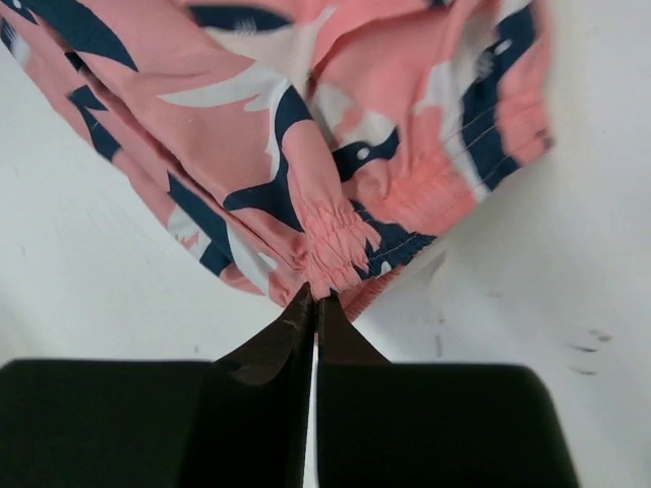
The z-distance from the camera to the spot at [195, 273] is 26.9 cm.
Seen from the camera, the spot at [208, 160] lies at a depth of 18.9 cm.
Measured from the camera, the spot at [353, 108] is 18.7 cm away.
